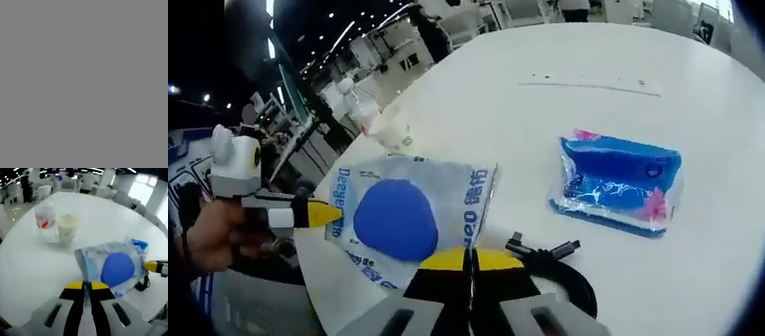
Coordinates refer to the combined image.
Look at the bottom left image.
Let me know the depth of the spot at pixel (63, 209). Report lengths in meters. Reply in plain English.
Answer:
Measured from the camera, the spot at pixel (63, 209) is 0.385 meters away.
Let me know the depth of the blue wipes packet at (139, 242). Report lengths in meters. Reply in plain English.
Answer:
Measured from the camera, the blue wipes packet at (139, 242) is 0.272 meters away.
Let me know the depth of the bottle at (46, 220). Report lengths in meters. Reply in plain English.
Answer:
Measured from the camera, the bottle at (46, 220) is 0.164 meters away.
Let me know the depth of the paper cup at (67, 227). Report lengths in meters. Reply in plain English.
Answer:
Measured from the camera, the paper cup at (67, 227) is 0.175 meters away.
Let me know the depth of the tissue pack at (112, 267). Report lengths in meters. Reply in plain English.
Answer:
Measured from the camera, the tissue pack at (112, 267) is 0.143 meters away.
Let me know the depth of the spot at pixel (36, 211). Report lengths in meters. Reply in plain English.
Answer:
Measured from the camera, the spot at pixel (36, 211) is 0.138 meters away.
